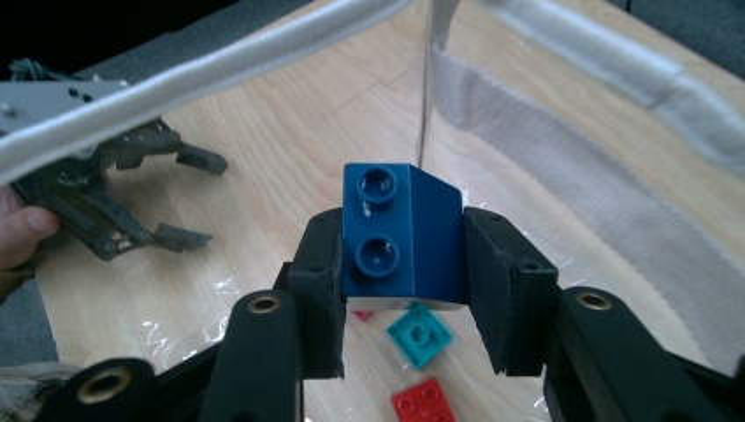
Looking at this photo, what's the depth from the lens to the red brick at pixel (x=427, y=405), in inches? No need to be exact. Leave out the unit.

9

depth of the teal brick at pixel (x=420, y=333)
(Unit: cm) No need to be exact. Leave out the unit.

25

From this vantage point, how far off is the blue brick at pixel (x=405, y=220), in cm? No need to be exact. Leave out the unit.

9

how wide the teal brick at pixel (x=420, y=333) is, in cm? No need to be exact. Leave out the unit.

3

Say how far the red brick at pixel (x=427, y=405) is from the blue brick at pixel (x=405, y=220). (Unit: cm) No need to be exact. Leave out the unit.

18

